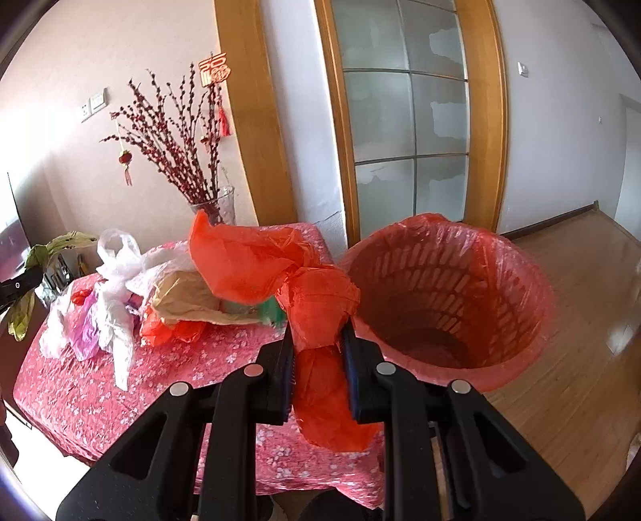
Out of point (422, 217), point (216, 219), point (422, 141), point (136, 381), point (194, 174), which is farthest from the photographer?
point (422, 141)

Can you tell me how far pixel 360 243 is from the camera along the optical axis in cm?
34.4

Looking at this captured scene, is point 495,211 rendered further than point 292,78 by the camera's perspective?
Yes

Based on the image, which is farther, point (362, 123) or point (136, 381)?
point (362, 123)

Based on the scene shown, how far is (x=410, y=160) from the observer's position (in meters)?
1.28

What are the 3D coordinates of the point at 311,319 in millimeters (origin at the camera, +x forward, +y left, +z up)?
(101, 3, -24)

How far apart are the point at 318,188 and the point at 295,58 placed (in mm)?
535

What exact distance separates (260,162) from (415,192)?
98.6cm

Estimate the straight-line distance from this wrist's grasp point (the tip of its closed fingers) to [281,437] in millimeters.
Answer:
113

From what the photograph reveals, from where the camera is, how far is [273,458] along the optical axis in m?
0.14

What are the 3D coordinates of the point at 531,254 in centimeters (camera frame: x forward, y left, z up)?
(125.8, -147.3, 4.5)

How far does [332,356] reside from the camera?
9.7 cm

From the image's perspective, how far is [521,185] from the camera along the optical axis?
1175 mm

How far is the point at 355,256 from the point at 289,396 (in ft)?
0.86

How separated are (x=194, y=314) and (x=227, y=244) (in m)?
0.13

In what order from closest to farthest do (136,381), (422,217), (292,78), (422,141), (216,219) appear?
(136,381) → (422,217) → (216,219) → (292,78) → (422,141)

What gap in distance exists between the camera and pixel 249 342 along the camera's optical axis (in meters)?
0.25

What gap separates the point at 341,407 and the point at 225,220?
642 millimetres

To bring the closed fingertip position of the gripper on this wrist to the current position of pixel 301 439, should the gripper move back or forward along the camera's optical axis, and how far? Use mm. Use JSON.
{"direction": "forward", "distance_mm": 28}

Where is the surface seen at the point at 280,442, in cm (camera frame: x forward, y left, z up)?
(15.6, 3.1, -14.4)

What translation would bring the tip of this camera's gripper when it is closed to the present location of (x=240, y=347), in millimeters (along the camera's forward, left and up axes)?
(111, 85, -55)

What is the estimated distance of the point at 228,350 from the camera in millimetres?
238

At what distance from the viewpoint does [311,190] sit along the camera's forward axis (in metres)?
0.96

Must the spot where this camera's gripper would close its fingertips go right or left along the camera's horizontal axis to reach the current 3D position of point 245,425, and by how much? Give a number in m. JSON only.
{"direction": "left", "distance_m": 0.021}

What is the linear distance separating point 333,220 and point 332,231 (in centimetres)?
5.2

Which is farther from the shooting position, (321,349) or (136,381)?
(136,381)

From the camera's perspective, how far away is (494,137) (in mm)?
1024
